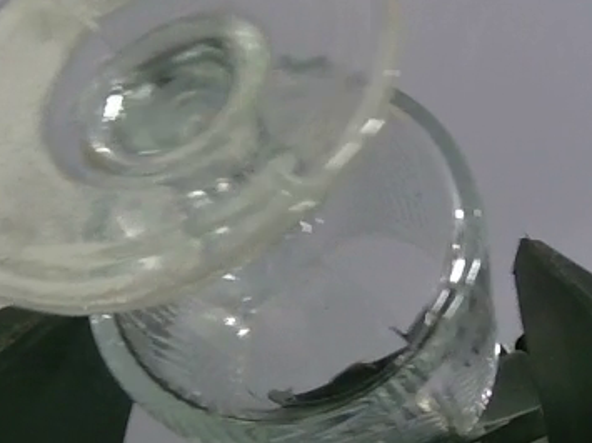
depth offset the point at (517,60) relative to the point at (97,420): 516 millimeters
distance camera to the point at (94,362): 119 millimeters
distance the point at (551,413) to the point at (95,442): 83 millimeters
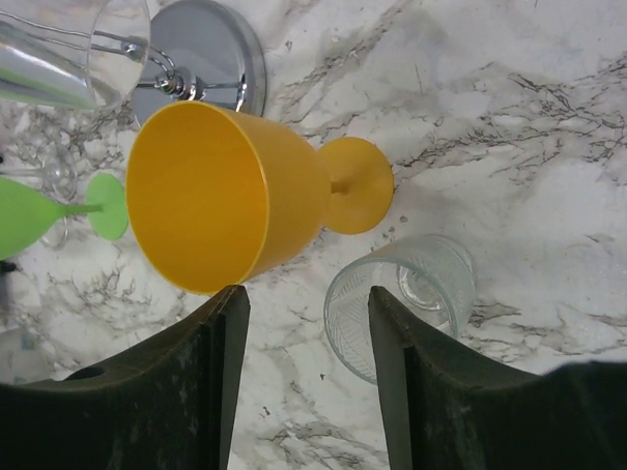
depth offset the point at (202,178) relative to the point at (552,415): 174 millimeters
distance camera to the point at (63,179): 493 millimeters
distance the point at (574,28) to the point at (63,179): 526 millimeters
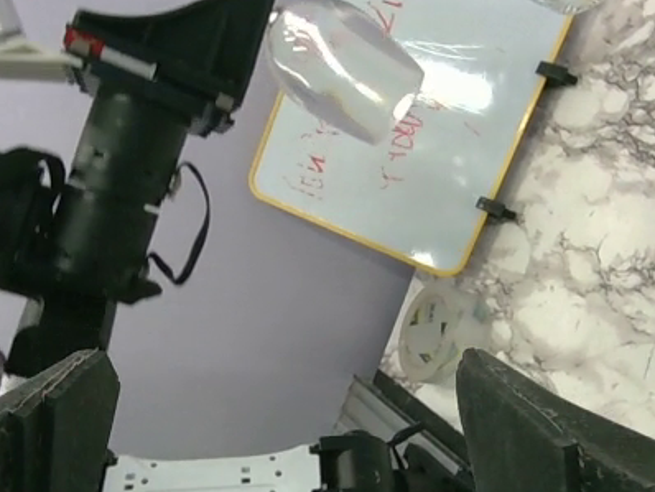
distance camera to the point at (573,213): 612 millimeters
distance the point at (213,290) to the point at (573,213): 438 millimeters
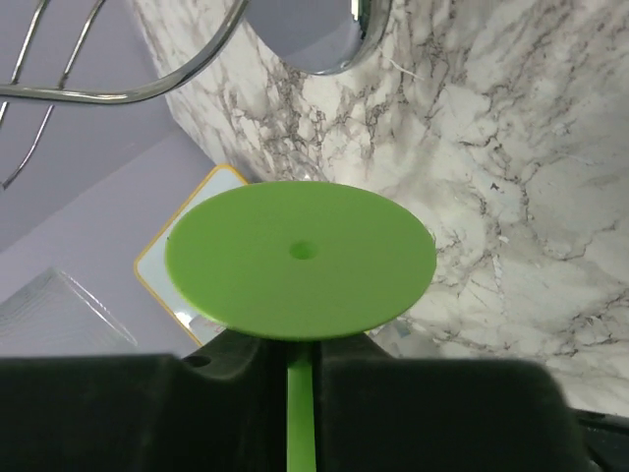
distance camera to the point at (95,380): 32 millimeters
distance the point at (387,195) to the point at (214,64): 267 millimeters
